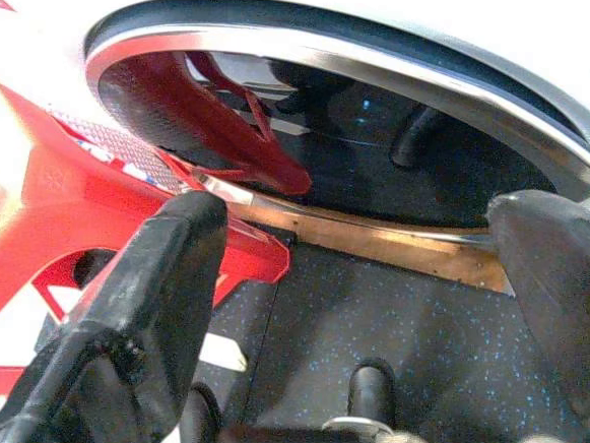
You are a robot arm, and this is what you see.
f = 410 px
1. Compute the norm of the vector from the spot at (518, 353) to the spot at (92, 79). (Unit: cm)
63.2 centimetres
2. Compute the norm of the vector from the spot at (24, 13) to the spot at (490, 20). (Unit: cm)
31.2 centimetres
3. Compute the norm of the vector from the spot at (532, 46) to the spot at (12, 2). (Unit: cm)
32.8 centimetres
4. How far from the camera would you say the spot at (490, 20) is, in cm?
16.4 centimetres
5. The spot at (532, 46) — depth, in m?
0.171 metres
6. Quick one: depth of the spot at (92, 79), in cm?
33.6 centimetres
